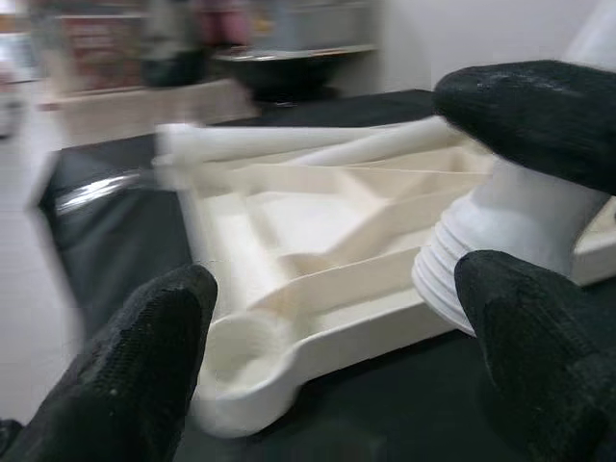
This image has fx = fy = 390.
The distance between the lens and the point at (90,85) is 98 centimeters.
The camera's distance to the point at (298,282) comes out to 23 centimeters.
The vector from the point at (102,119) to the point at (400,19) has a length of 77 centimeters.
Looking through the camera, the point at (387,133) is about 44 centimeters away.
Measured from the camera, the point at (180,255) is 31 centimeters away.
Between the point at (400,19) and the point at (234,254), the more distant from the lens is the point at (400,19).
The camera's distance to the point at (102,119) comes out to 99 centimeters.
